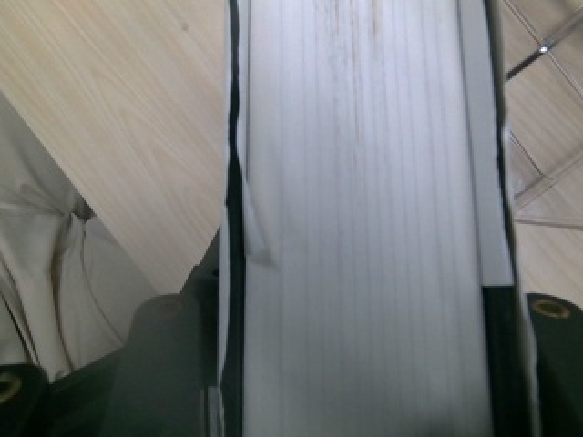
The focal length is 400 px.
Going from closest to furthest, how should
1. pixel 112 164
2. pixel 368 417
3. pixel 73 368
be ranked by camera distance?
pixel 368 417 < pixel 112 164 < pixel 73 368

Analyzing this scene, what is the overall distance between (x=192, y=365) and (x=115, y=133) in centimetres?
29.8

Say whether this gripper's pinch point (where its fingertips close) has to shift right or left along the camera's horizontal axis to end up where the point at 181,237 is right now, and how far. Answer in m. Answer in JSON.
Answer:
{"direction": "left", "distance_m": 0.098}

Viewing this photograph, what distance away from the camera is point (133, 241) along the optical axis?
0.317 metres

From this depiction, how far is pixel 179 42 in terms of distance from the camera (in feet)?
1.013

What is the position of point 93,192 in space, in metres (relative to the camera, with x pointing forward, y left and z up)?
(0.320, 0.158, 0.021)

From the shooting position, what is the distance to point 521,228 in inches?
11.15

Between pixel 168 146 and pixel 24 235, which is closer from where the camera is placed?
pixel 168 146

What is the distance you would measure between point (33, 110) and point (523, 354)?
37.7 centimetres

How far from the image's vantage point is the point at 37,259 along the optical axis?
1.259ft

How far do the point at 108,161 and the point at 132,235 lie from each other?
0.205 ft

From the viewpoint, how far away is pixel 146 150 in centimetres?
31.4

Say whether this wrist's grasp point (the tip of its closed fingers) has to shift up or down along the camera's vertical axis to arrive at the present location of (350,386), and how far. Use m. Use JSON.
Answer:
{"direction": "down", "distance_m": 0.021}

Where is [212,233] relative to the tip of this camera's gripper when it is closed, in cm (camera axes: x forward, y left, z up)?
(19.8, 7.3, -0.6)

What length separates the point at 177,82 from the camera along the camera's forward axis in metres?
0.310

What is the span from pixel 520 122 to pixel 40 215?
0.454 m

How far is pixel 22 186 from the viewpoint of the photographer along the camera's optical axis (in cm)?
42.0

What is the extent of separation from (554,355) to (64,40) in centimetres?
38.0

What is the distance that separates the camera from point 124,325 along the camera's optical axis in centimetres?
37.0

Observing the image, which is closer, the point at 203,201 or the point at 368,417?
the point at 368,417

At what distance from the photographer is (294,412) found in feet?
0.213

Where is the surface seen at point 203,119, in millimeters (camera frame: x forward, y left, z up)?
(308, 68, 77)

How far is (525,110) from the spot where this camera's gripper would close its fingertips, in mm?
243

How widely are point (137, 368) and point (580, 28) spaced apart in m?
0.347

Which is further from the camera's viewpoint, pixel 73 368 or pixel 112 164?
pixel 73 368

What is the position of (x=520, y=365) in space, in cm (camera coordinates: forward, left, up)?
(6.1, -3.6, -2.3)

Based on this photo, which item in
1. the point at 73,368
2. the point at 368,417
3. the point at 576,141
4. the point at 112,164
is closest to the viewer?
the point at 368,417
